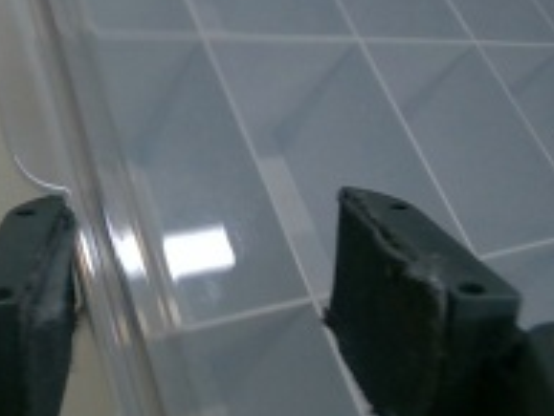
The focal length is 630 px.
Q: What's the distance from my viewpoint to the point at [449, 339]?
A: 7.7 cm
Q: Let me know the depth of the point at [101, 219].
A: 9.5 cm
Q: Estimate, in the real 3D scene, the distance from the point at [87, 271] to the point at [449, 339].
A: 5.0 cm
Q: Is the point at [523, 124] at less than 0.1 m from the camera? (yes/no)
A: No
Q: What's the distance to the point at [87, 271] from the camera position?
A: 9.1 cm
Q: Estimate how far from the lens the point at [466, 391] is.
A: 7.8 cm
